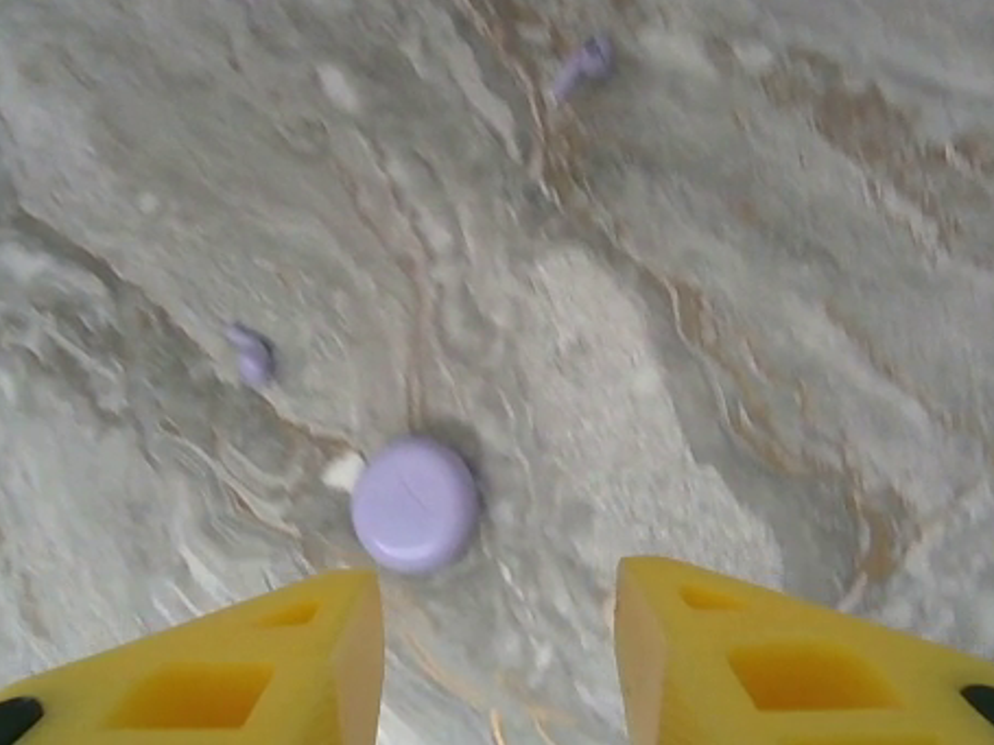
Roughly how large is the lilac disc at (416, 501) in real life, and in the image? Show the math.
Real size ≈ 5.0 cm
Edge pixels: (416, 435), (416, 573)
Apparent size = 573 - 435 = 138 px
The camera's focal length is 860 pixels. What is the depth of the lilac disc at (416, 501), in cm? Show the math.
Depth = focal length * real size / apparent size = 860 * 5.0 / 138 = 31.2 cm
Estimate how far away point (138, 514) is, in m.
0.379
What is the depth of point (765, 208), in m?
0.320
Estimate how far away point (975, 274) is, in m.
0.290
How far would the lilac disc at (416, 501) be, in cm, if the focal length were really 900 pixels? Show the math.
Depth = focal length * real size / apparent size = 900 * 5.0 / 138 = 32.6 cm
